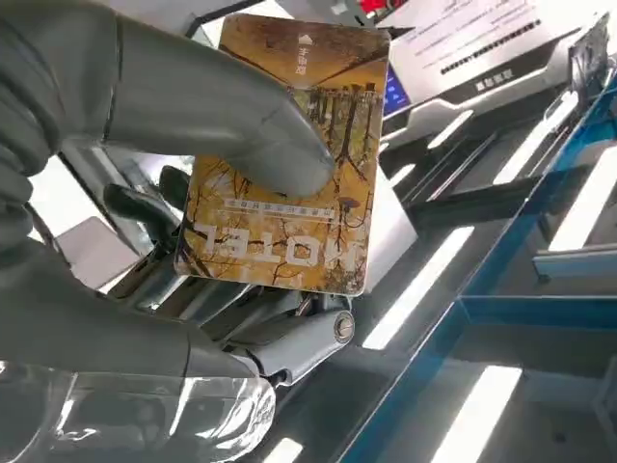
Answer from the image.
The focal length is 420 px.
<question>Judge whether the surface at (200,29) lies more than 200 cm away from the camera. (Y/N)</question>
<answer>Y.</answer>
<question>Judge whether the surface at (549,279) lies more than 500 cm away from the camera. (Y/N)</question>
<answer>N.</answer>
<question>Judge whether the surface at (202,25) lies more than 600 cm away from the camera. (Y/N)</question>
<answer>N.</answer>
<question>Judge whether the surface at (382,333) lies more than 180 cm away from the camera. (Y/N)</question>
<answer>Y.</answer>
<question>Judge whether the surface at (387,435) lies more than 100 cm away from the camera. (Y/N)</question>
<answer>Y.</answer>
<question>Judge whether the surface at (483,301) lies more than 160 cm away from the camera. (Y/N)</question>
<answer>Y.</answer>
